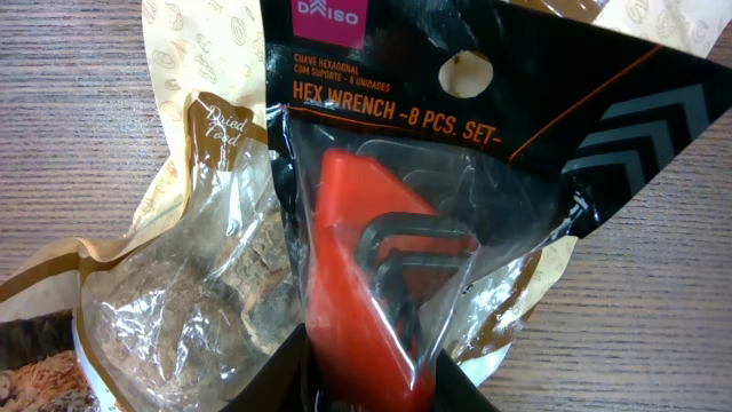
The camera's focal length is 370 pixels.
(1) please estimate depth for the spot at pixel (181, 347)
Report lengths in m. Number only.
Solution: 0.111
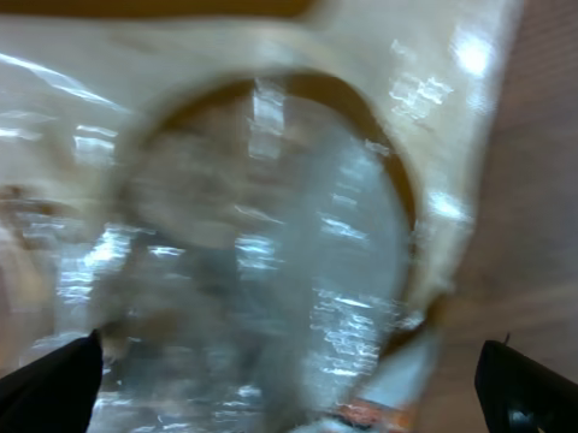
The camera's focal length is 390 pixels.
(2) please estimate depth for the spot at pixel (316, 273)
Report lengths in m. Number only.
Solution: 0.109
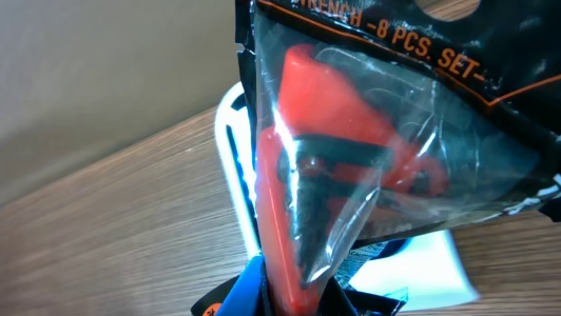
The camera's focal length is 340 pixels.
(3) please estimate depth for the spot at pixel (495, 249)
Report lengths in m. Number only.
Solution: 0.163
